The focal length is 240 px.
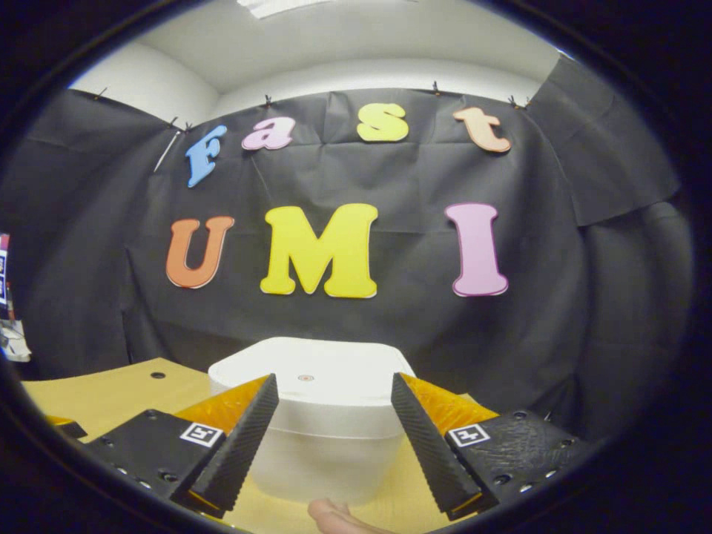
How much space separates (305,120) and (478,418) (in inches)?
41.95

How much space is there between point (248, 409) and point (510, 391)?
79.6 centimetres

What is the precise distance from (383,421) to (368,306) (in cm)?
48.8

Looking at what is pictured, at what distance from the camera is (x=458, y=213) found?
2.083 feet

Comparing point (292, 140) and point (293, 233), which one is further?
point (292, 140)

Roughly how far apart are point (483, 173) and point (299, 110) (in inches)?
31.01

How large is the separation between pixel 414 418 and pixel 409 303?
542 mm

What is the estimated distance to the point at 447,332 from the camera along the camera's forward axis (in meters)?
0.596

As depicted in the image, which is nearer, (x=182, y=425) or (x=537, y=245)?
(x=182, y=425)

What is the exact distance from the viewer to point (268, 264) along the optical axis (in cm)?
69.0

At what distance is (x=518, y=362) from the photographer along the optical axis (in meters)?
0.547

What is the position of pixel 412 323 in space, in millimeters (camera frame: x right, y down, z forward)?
(156, 173, 614)

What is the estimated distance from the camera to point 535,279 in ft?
1.878

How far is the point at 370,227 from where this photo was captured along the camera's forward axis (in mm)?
677

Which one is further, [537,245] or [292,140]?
[292,140]

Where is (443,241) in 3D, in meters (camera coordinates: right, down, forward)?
(0.249, -0.083, 0.634)

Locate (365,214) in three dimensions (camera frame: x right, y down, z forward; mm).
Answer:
(29, -175, 684)

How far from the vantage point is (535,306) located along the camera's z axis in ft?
1.842

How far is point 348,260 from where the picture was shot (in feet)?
2.186

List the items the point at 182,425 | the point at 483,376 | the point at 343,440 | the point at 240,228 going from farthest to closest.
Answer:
the point at 240,228
the point at 483,376
the point at 343,440
the point at 182,425

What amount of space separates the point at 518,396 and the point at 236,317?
3.168ft

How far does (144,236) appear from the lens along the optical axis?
70.5 centimetres

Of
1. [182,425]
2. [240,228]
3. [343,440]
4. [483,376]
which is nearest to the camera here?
[182,425]
